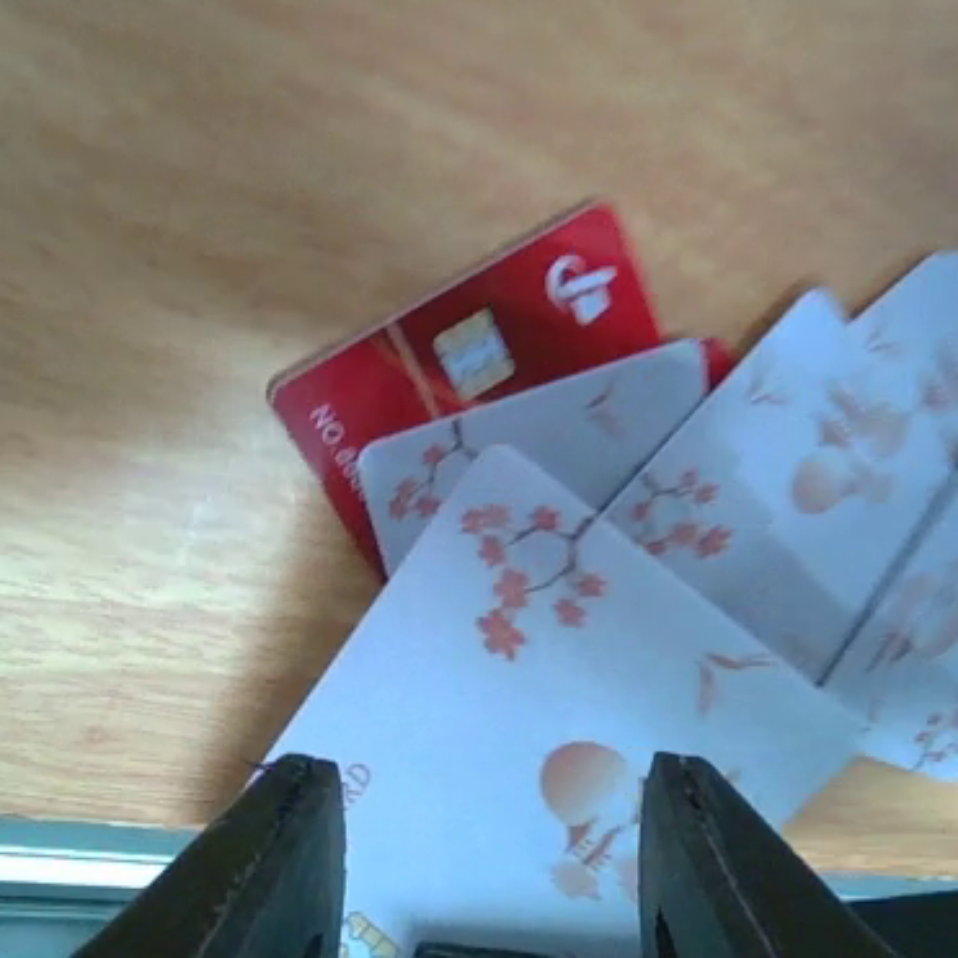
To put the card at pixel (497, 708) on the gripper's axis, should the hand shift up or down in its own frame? down
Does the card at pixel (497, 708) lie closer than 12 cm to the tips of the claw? yes
